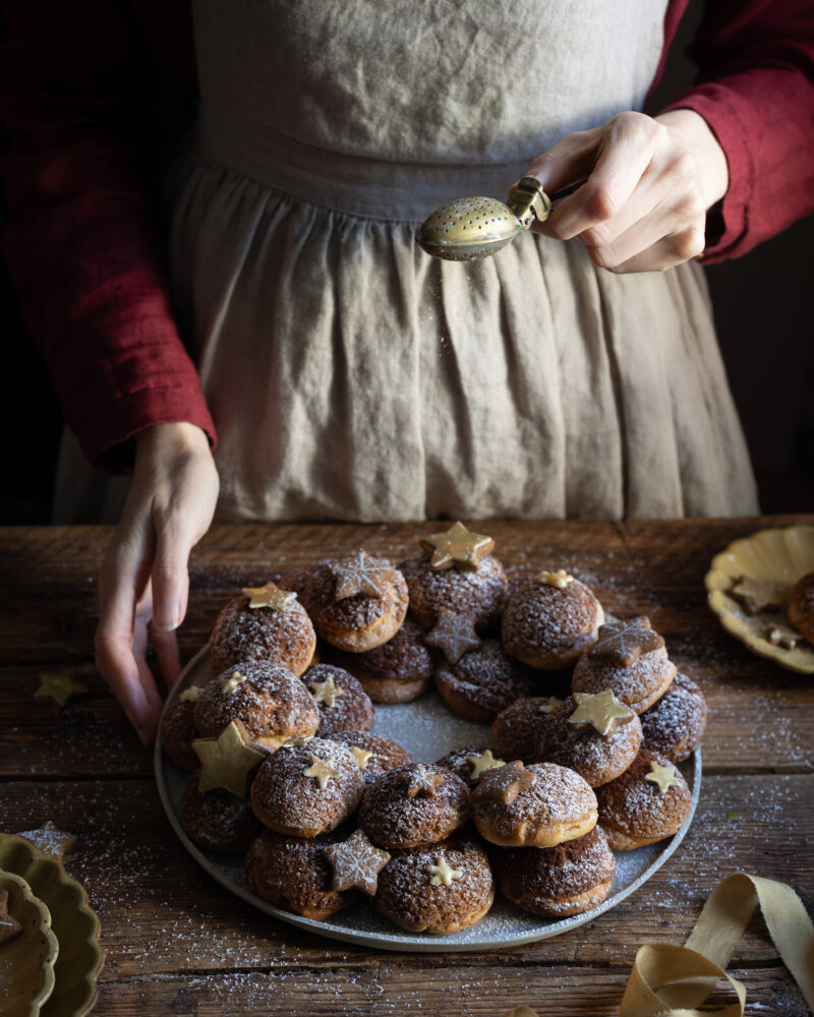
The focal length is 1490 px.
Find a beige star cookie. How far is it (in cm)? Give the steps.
Pixel: (226, 761)
Endpoints: (224, 787), (232, 721)
Span in the image = √((232 - 224)² + (787 - 721)²) = 66 px
Actual span ≈ 3.4 cm
Depth = focal length × actual span / span in the image = 1490 × 3.4 / 66 = 76.8 cm
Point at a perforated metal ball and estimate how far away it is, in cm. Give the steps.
Pixel: (468, 229)
Endpoints: (417, 239), (517, 220)
Span in the image = √((517 - 417)² + (239 - 220)²) = 102 px
Actual span ≈ 5.1 cm
Depth = focal length × actual span / span in the image = 1490 × 5.1 / 102 = 74.5 cm
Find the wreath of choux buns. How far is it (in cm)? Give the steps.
Pixel: (455, 803)
Endpoints: (162, 734), (699, 738)
Span in the image = √((699 - 162)² + (738 - 734)²) = 537 px
Actual span ≈ 27.8 cm
Depth = focal length × actual span / span in the image = 1490 × 27.8 / 537 = 77.1 cm
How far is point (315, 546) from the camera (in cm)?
103.7
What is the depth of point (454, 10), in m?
0.91
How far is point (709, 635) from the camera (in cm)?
94.8
